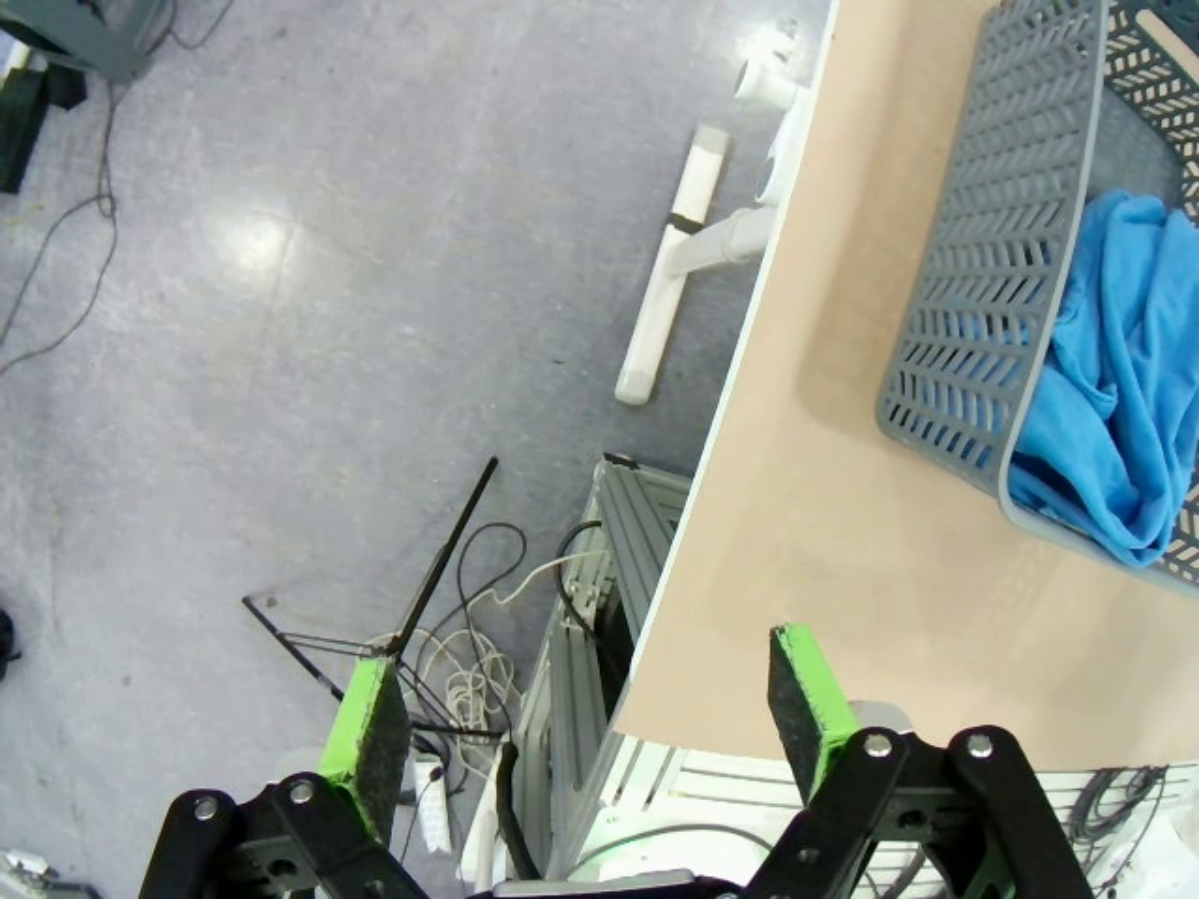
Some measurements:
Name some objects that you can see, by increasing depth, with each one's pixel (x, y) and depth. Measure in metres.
- gray plastic basket: [1068, 102]; 0.211 m
- blue cloth: [1108, 444]; 0.235 m
- black cable: [1085, 826]; 0.654 m
- black cable: [103, 197]; 1.039 m
- white power strip: [431, 810]; 1.277 m

